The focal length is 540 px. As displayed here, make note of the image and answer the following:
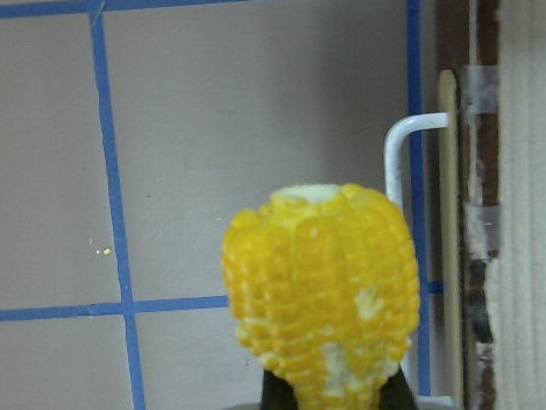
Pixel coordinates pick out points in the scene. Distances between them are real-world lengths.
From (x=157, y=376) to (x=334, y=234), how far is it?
38.2cm

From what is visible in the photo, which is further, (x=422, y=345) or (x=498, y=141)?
(x=422, y=345)

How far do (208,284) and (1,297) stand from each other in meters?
0.18

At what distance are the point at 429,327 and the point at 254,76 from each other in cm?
25.2

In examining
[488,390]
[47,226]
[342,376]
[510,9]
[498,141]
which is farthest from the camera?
[47,226]

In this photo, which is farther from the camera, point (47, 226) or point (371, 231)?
point (47, 226)

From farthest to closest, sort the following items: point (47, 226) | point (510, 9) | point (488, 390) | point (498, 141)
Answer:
point (47, 226)
point (510, 9)
point (488, 390)
point (498, 141)

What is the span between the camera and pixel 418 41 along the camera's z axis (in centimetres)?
41.0

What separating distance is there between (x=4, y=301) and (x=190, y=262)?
163mm

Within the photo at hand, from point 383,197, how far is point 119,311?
1.195ft

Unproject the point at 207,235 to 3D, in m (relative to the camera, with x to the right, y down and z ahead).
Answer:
(-0.053, 0.025, 0.445)

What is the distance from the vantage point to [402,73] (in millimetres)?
415

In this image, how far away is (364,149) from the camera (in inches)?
16.82

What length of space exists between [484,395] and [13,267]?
37.7 centimetres

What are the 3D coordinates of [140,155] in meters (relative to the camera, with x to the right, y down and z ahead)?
(-0.107, -0.040, 0.437)

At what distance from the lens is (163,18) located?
41.5cm

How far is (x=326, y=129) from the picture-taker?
426 mm

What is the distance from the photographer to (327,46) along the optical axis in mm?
414

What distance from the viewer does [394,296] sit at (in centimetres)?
13.7

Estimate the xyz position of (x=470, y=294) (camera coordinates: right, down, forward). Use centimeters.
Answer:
(9.6, 4.3, 26.2)

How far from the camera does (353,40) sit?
41.2 centimetres

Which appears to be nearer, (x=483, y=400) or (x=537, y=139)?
(x=483, y=400)

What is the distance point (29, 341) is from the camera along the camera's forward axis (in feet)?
1.54
